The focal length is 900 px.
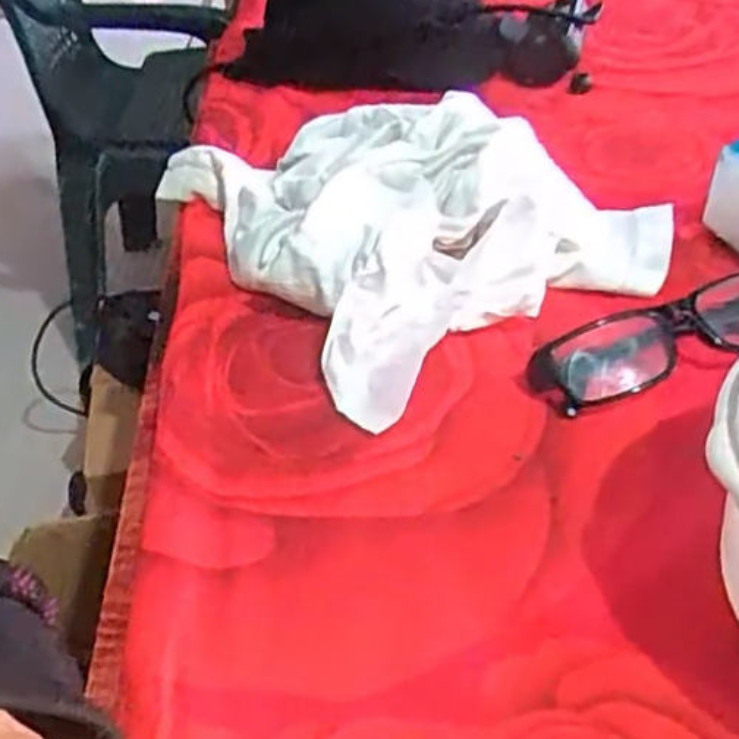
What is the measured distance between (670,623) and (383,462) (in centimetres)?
12.6

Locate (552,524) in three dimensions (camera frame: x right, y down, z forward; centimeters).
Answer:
(7.1, 6.0, 35.4)

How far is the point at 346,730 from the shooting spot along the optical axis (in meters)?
0.290

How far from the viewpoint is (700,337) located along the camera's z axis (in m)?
0.414

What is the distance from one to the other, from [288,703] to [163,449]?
0.132 meters

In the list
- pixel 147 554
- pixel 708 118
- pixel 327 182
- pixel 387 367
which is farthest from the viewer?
pixel 708 118

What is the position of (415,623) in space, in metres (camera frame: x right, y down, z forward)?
(0.016, 0.090, 0.321)

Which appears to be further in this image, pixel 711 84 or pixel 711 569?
pixel 711 84

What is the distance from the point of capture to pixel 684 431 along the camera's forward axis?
1.248ft

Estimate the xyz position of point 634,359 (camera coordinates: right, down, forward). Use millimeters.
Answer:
(120, -5, 411)

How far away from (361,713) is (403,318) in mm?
194

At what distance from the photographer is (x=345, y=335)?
1.335ft

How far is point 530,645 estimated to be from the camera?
31.3 centimetres

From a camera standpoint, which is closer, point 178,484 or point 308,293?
point 178,484

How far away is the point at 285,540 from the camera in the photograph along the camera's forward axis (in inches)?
13.66

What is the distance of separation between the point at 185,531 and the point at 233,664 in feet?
0.209

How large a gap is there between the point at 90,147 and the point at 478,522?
0.838 metres

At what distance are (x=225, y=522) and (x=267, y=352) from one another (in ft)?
0.340

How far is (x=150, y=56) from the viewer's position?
1.219 m

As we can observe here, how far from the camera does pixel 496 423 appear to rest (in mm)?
398

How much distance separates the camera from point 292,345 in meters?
0.434

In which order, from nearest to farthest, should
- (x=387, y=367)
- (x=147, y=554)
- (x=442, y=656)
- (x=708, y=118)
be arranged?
(x=442, y=656)
(x=147, y=554)
(x=387, y=367)
(x=708, y=118)

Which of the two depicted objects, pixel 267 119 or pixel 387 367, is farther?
pixel 267 119
